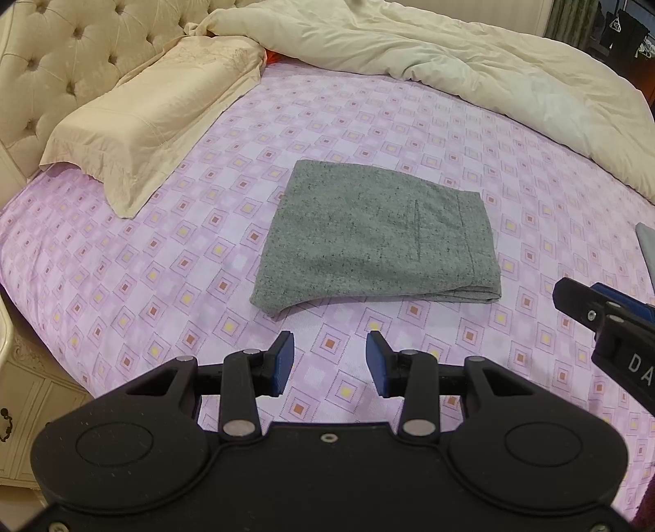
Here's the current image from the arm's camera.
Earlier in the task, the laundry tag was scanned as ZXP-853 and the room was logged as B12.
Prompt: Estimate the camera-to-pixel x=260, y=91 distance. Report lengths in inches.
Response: about 23.6 in

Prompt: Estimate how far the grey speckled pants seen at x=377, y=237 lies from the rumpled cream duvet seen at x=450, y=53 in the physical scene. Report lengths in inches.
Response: about 26.7 in

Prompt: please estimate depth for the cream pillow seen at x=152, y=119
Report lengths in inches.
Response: about 17.1 in

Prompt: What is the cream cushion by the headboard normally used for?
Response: Resting your head while sleeping

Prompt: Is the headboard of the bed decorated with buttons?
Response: Yes, it is

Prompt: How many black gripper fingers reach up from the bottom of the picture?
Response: Two

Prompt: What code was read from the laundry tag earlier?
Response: The laundry tag was scanned as ZXP-853.

